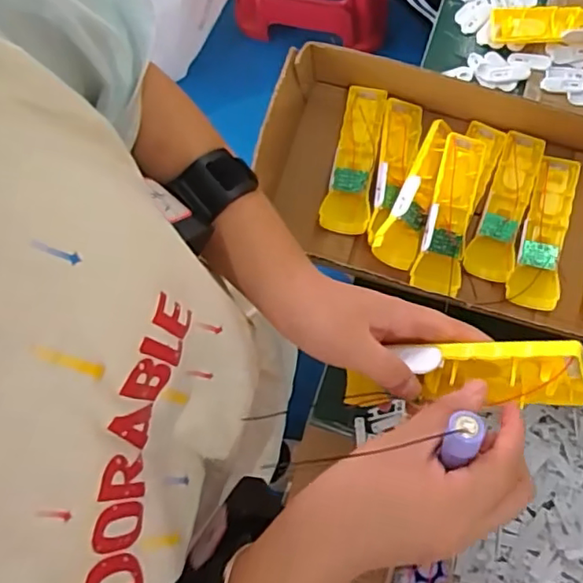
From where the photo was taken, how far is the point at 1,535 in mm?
228

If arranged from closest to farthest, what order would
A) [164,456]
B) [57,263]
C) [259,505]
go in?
[57,263] → [164,456] → [259,505]

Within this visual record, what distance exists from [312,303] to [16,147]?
180mm

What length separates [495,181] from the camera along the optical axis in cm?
59.9

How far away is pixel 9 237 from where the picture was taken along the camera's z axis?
8.75 inches

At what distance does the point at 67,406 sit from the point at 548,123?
1.716 feet

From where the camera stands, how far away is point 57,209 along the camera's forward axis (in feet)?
0.782

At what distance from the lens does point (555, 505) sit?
0.487 metres

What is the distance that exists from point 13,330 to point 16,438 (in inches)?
1.53

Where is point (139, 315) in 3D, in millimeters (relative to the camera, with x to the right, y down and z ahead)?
(-65, 9, 268)

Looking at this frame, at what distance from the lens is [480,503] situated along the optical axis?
278 mm

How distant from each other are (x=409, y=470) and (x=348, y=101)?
17.43 inches

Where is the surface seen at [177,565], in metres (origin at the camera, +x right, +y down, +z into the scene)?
(-0.054, 0.133, 0.314)

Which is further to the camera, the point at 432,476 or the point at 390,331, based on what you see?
the point at 390,331

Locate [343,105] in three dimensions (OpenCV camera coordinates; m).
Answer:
(0.060, -0.212, 0.635)

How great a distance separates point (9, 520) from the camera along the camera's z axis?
0.230 metres

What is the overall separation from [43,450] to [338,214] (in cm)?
42.2

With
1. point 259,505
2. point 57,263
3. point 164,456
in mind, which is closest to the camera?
point 57,263

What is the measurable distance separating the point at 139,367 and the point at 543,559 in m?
0.385

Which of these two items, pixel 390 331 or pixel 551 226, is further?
pixel 551 226

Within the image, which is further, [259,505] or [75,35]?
[259,505]

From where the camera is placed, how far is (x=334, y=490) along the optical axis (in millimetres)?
304

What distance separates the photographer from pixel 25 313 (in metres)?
0.228
